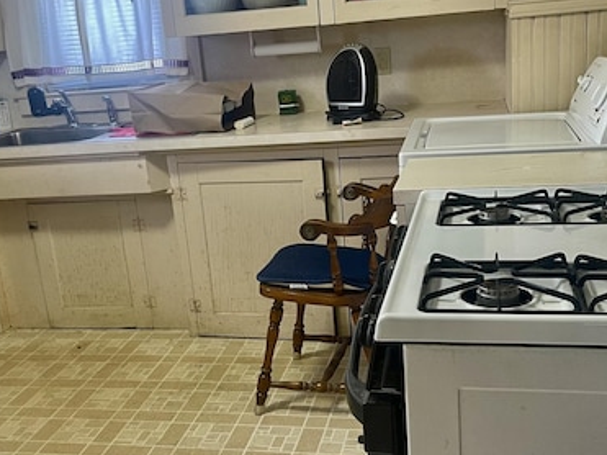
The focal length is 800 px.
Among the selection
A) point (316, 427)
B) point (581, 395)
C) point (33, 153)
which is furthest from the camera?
point (33, 153)

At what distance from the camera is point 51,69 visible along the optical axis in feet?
11.2

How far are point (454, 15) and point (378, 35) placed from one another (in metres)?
0.30

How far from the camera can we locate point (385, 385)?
3.76ft

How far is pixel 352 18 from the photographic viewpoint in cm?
285

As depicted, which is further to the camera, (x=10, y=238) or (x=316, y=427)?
(x=10, y=238)

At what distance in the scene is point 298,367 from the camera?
9.23ft

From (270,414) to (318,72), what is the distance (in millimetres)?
1423

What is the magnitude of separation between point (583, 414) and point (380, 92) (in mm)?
2303

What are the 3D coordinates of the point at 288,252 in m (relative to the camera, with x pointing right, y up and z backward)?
(-0.05, -0.08, -2.63)

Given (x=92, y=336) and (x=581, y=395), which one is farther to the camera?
(x=92, y=336)

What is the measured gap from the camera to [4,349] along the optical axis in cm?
320

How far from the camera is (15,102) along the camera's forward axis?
3534 millimetres

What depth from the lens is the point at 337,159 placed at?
2799 millimetres

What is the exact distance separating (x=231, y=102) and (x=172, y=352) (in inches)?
38.3

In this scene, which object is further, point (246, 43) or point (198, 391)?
point (246, 43)

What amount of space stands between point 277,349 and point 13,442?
983mm

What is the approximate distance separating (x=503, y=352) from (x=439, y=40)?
7.43 feet

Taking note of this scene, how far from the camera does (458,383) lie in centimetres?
107

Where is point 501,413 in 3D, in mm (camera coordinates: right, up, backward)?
(261, -245, -1060)

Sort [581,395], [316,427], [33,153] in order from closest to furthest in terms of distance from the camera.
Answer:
[581,395], [316,427], [33,153]

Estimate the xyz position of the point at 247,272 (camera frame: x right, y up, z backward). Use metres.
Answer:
(-0.21, -0.17, -3.02)

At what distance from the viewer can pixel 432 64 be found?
10.3 ft
